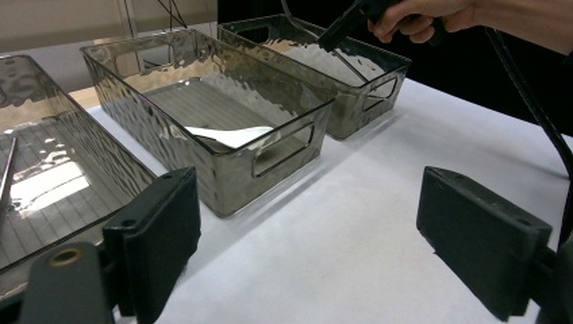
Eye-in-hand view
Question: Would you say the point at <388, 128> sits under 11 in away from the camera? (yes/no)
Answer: No

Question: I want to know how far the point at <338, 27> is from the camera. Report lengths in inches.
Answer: Maybe 14.3 in.

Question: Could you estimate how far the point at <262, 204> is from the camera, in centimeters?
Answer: I'd say 28.7 cm.

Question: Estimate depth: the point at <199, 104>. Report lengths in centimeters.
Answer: Roughly 41.1 cm from the viewpoint.

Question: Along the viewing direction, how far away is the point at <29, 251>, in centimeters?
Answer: Around 22.1 cm.

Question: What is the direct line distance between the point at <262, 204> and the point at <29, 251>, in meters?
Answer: 0.187 m or so.

